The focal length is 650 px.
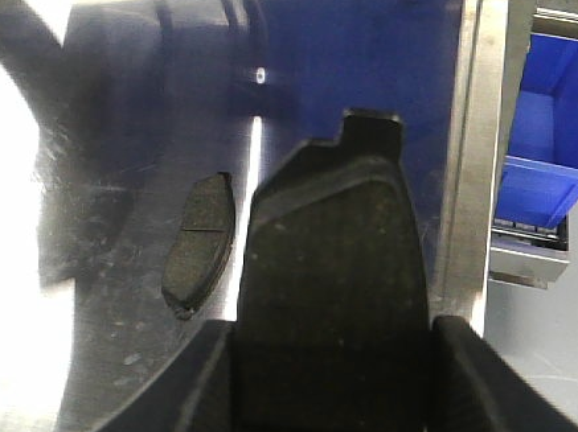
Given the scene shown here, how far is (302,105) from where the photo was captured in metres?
0.520

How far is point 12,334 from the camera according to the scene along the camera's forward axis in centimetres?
43.9

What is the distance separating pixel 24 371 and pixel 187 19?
33.2 cm

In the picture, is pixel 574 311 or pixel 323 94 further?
pixel 574 311

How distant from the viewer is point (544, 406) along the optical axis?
3.36 inches

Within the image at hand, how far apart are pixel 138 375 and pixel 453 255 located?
21.3 centimetres

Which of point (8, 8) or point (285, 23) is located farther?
point (8, 8)

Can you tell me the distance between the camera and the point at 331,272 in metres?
0.111

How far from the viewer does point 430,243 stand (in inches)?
17.02

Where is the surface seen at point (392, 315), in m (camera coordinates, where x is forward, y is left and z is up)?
(0.112, -0.018, -0.017)

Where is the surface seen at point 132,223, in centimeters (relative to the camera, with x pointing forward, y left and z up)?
(47.6, 11.1, -0.6)

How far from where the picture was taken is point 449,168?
0.466 meters

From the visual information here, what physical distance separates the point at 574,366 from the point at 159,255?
1035 millimetres

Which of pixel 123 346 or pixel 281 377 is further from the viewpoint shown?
pixel 123 346

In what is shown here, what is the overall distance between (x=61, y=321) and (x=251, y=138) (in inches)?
7.40

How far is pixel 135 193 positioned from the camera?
49.2 centimetres

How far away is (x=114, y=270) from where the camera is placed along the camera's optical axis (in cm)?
45.6

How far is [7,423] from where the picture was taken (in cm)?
40.5

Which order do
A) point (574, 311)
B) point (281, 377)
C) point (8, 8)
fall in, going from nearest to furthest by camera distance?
point (281, 377)
point (8, 8)
point (574, 311)

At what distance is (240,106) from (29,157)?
0.168 metres

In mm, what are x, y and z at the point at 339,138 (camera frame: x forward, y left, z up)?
(114, -9, 14)

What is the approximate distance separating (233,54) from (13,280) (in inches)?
9.84

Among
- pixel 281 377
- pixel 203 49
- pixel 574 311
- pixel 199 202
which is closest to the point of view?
pixel 281 377
